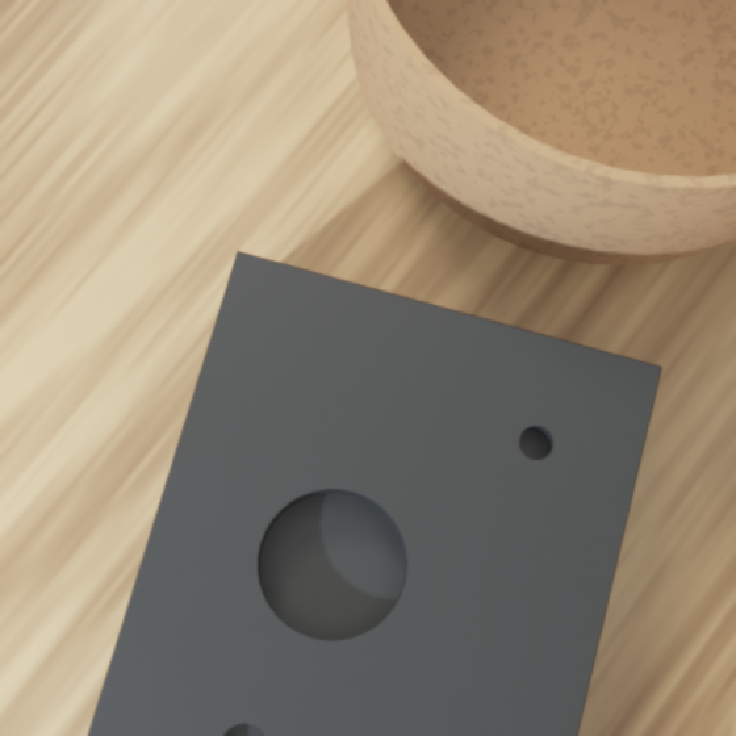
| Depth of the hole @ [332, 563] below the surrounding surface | 1 centimetre |
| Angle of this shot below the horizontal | 78° |
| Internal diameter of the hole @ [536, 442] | 1 centimetre |
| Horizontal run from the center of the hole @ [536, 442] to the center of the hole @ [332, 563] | 6 centimetres |
